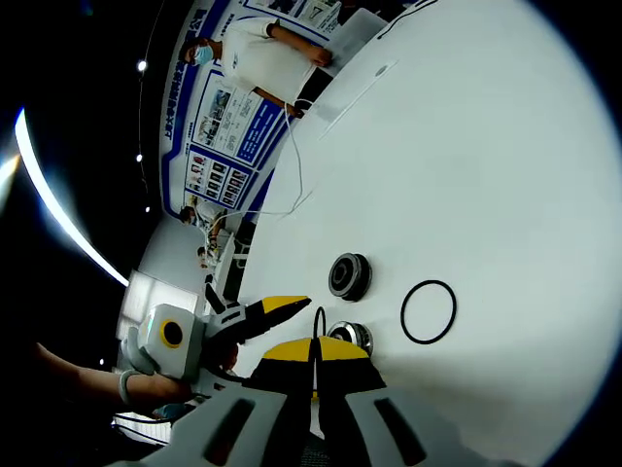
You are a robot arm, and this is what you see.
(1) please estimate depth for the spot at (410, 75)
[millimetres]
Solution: 229
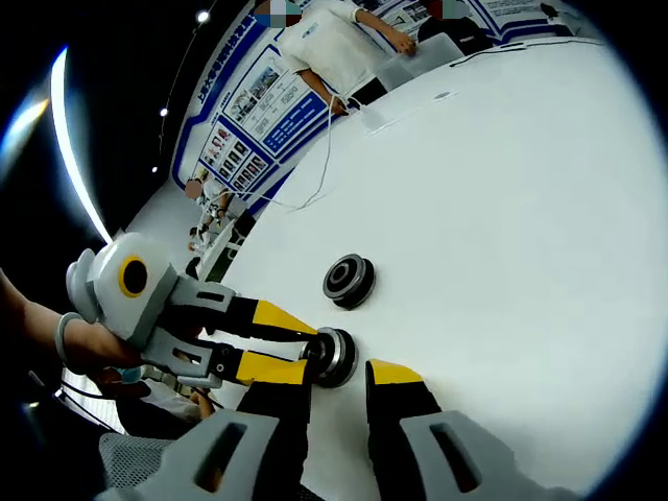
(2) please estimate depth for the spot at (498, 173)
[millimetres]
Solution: 141
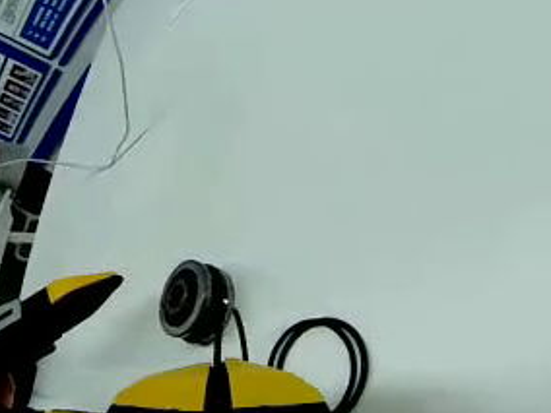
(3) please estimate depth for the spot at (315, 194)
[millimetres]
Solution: 190
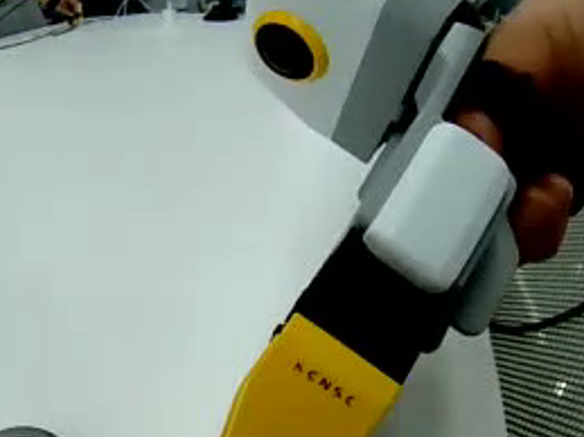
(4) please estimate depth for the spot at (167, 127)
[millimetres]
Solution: 455
